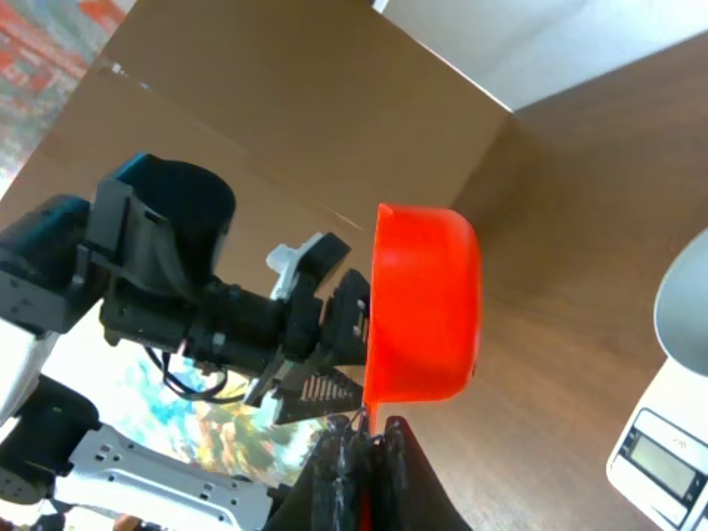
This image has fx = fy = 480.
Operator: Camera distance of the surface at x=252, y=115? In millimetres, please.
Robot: 995 millimetres, roughly.
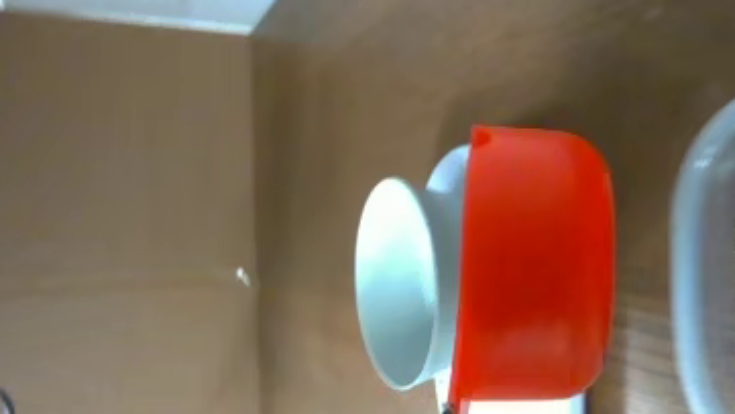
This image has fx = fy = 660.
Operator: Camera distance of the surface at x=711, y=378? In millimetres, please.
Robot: 184 millimetres, roughly.
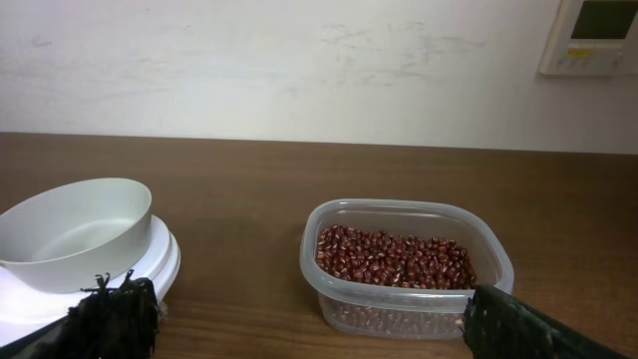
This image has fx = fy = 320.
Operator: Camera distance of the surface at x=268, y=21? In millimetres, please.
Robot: 533 millimetres, roughly.
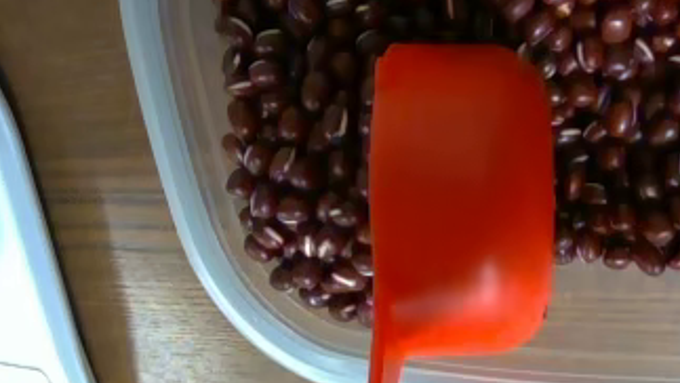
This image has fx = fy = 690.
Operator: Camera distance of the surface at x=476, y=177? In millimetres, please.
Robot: 102 millimetres, roughly.
